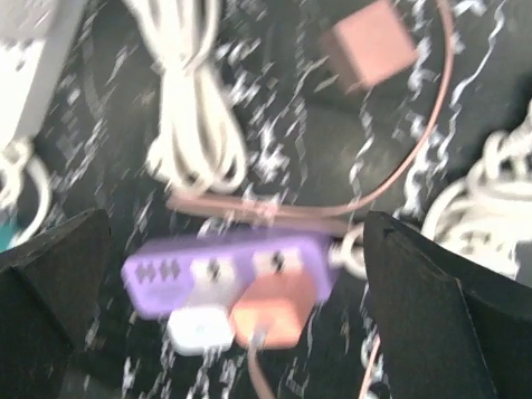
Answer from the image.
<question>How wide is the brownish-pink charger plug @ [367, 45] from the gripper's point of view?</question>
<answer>About 2.0 inches, judging by the image.</answer>
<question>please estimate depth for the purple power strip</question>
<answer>It's about 14.3 inches away.</answer>
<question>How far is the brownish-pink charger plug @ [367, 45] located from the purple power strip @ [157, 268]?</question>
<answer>Somewhere around 8.6 inches.</answer>
